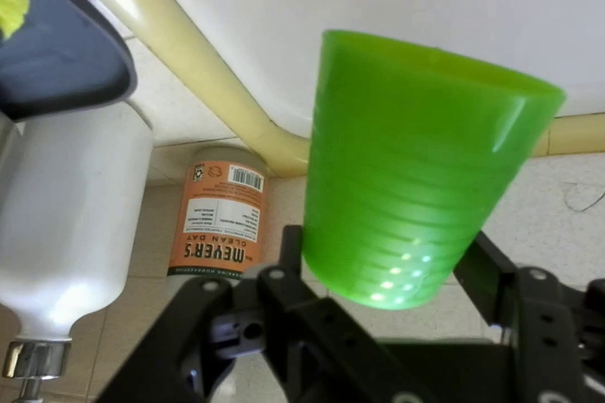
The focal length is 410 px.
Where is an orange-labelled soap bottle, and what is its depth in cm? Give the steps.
Pixel: (220, 218)
Opposite edges: (180, 207), (262, 222)
Apparent span = √((262 - 180)² + (222 - 207)²) = 83 px
Physical span ≈ 6.3 cm
Distance from the camera = focal length × physical span / apparent span = 410 × 6.3 / 83 = 31.1 cm
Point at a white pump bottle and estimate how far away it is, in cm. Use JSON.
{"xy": [70, 212], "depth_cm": 23.7}
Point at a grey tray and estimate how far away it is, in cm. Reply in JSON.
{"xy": [70, 67], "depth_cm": 16.6}
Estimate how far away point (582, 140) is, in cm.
28.5
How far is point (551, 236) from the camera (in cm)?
27.9
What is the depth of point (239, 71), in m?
0.274
